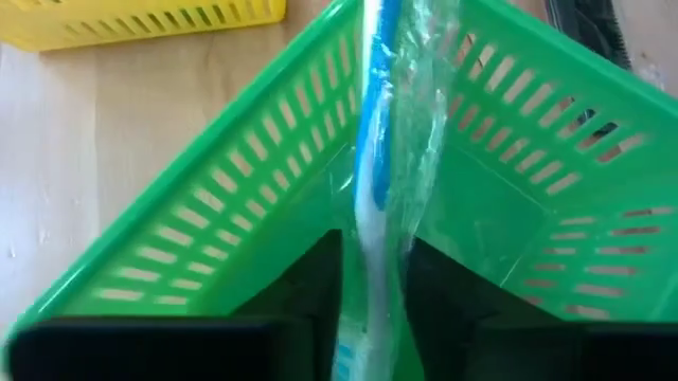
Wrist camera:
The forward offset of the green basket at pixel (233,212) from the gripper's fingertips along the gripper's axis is 1.2cm.
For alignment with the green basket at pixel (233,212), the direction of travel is left.
